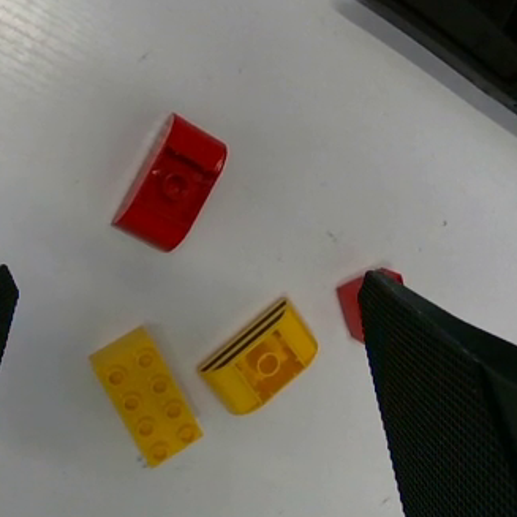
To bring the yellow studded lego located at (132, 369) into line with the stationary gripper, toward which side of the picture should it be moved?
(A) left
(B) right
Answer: B
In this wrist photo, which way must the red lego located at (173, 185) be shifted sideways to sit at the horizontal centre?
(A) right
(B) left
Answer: A
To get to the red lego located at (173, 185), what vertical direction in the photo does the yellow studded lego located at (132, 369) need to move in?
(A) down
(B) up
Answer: B
